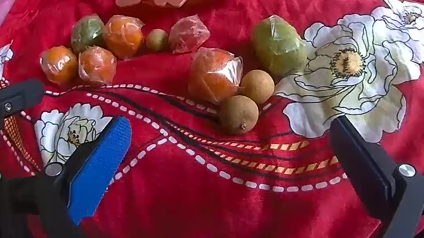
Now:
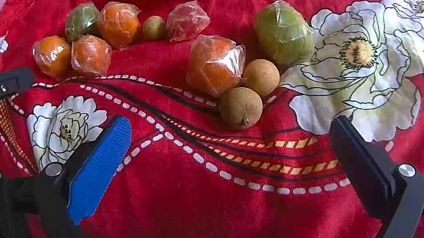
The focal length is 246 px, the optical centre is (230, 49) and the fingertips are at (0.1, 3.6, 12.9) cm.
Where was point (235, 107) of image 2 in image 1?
[234, 113]
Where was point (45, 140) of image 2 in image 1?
[53, 144]
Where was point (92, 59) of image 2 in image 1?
[99, 69]
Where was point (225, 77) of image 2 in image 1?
[224, 86]
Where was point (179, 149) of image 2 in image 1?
[182, 152]
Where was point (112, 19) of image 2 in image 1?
[118, 32]
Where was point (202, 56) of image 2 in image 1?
[203, 67]
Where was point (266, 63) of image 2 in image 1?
[261, 73]
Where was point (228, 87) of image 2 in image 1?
[227, 96]
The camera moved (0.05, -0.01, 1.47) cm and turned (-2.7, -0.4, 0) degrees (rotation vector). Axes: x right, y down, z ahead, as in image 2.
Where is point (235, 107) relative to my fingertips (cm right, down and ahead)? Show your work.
Same point in image 1: (234, 113)
Lens distortion: small
Corrected for the turn = (234, 113) rotated by (2.7, 0.4, 0) degrees = (236, 101)
Disparity in y = 101 - 107 = -6 px, too small to triangulate
Depth ≈ 14.4 cm
Right of the camera = (x - centre x) · depth / focal length = (235 - 230) · 14.4 / 246 = 0.3 cm
Down from the camera = (y - centre y) · depth / focal length = (107 - 49) · 14.4 / 246 = 3.4 cm
Offset = (right, down, depth) - fingertips = (0.3, 3.4, 14.4) - (0.1, 3.6, 12.9) = (0.2, -0.2, 1.5) cm
Would closing now pinch that exact spot? maybe
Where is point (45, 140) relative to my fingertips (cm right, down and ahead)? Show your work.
Same point in image 1: (53, 144)
Lens distortion: too large to triangulate
Depth ≈ 14.7 cm
Right of the camera ≈ -15.0 cm
Down from the camera ≈ 7.3 cm
Offset = (right, down, depth) - fingertips = (-15.0, 7.3, 14.7) - (0.1, 3.6, 12.9) = (-15.1, 3.7, 1.8) cm
Would closing now pinch that exact spot? no
